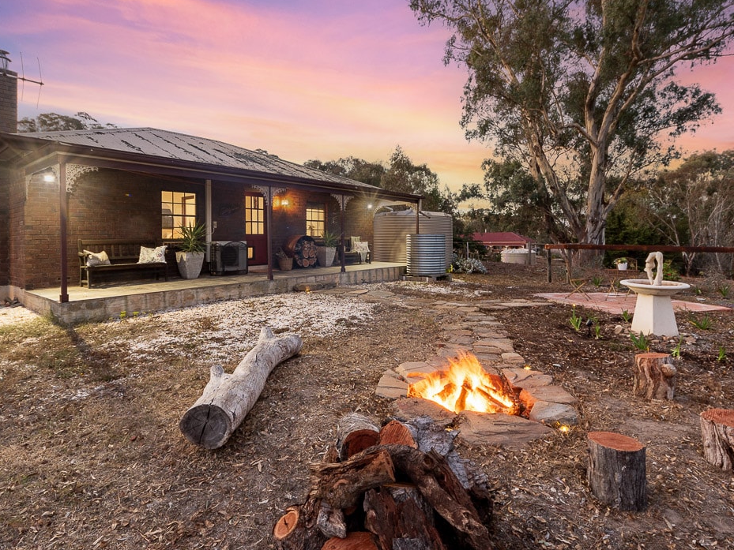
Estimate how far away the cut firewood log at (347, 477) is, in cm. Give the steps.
Opposite edges: (310, 493), (394, 470)
Physical size ~ 33.9 cm
Apparent size = sqrt((394 - 310)**2 + (493 - 470)**2) = 87 px
Focal length ~ 370 px
Distance from the camera = focal length * physical size / apparent size = 370 * 33.9 / 87 = 144.2 cm
